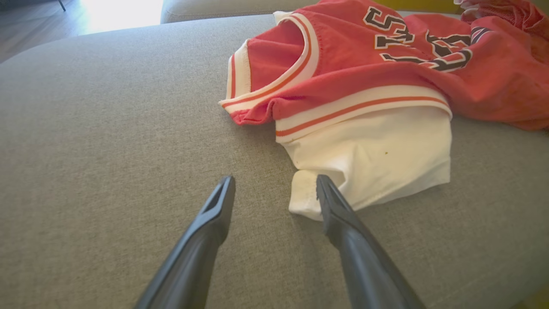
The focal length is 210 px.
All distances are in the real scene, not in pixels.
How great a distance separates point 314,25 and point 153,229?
0.201m

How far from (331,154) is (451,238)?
0.328 feet

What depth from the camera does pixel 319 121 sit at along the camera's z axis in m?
0.144

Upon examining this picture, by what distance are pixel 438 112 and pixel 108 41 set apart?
1.258 ft

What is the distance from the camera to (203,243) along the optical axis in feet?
0.231

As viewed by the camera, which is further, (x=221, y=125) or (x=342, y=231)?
(x=221, y=125)

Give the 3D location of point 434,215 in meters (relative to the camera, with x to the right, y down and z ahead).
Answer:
(0.110, 0.036, 0.142)

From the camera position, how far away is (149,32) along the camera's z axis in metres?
0.291

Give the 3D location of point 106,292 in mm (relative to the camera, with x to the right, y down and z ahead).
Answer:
(-87, 67, 103)

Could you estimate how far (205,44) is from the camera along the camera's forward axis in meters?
0.254

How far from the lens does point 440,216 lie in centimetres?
14.2

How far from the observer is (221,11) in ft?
1.668

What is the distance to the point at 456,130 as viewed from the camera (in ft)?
0.597

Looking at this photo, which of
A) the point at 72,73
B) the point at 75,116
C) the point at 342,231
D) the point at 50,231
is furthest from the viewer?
the point at 72,73

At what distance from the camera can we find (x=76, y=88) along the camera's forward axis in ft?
0.639

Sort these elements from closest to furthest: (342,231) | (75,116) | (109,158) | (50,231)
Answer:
(342,231) < (50,231) < (109,158) < (75,116)

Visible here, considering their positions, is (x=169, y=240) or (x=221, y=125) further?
(x=221, y=125)

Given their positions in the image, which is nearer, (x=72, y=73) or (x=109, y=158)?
(x=109, y=158)

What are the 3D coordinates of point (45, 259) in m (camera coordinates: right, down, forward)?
(-0.127, 0.053, 0.107)

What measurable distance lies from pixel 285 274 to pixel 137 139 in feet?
0.462

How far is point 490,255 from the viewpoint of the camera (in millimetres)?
137

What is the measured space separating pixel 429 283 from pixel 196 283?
14.0 cm

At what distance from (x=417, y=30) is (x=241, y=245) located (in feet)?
0.932
